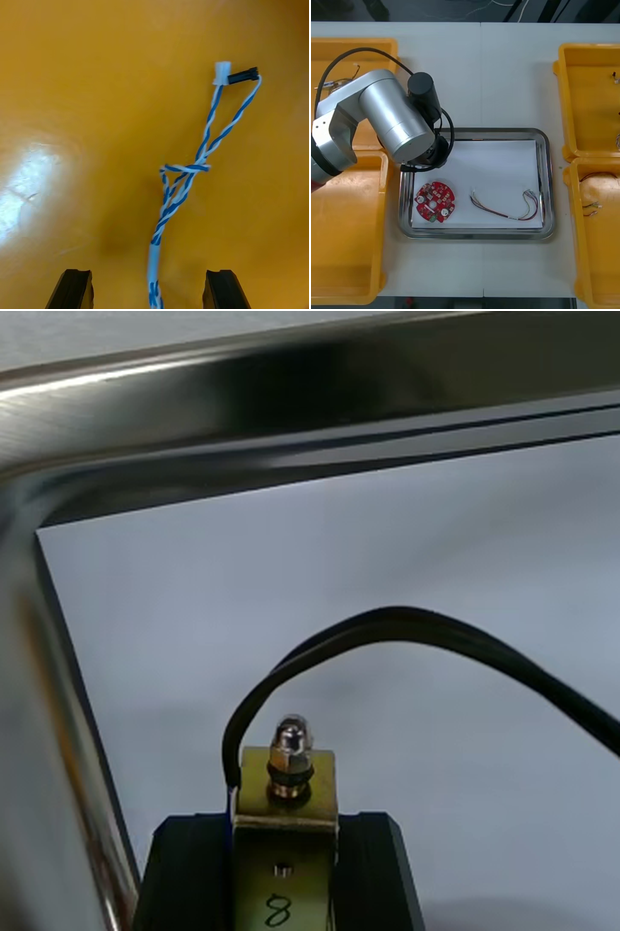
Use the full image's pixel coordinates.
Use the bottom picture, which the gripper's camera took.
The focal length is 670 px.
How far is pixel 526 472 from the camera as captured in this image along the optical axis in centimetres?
10.9

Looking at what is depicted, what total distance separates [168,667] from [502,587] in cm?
6.0

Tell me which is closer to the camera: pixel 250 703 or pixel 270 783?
pixel 270 783

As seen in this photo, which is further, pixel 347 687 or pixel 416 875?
pixel 416 875

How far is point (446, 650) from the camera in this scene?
122mm

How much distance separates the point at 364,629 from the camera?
0.391ft

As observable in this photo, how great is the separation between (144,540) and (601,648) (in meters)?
0.083

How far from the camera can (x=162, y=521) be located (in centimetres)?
10.7

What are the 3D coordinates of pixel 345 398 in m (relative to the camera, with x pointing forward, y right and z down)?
(0.073, 0.004, -0.025)

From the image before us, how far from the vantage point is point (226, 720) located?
0.124m

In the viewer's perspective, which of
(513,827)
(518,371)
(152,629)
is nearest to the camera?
(518,371)

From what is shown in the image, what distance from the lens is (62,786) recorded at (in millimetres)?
121

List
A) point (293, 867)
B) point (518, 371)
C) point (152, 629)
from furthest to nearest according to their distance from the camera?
point (152, 629) → point (293, 867) → point (518, 371)

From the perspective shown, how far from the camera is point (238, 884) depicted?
0.312 ft

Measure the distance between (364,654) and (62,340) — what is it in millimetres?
72

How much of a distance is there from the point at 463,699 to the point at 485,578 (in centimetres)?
2.4

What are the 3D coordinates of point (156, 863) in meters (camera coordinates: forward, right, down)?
(0.094, -0.021, 0.032)

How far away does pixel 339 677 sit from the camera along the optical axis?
12.3 centimetres

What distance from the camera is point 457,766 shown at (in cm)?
13.4

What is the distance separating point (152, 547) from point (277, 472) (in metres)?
0.024

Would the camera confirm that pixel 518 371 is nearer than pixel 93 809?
Yes

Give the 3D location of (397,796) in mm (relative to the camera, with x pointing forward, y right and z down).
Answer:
(136, 17, 33)

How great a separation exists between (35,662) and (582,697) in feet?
0.318
